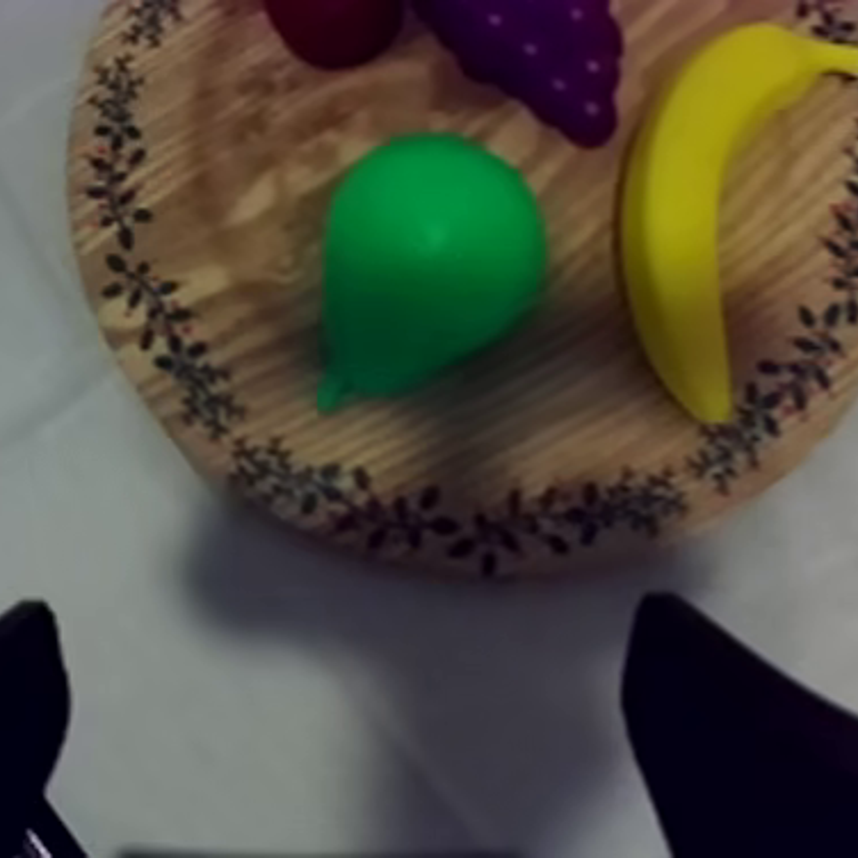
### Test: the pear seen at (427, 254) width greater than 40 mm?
Yes.

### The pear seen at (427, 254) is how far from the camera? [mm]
234 mm.

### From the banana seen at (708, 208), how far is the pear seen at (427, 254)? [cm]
8.7 cm.

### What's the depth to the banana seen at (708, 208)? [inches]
9.6 in.

